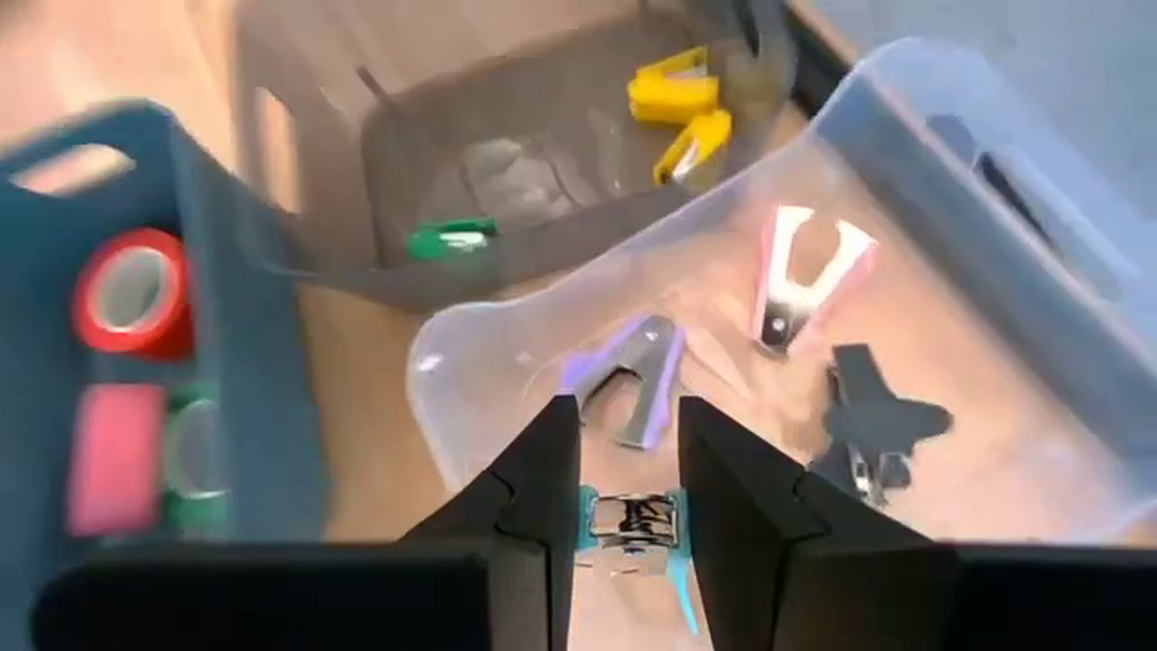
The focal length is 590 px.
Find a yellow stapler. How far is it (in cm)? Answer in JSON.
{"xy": [673, 89], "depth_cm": 26.0}
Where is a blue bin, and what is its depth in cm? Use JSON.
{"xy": [255, 349], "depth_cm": 23.2}
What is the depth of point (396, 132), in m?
0.31
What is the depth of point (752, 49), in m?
0.26
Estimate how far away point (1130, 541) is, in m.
0.20
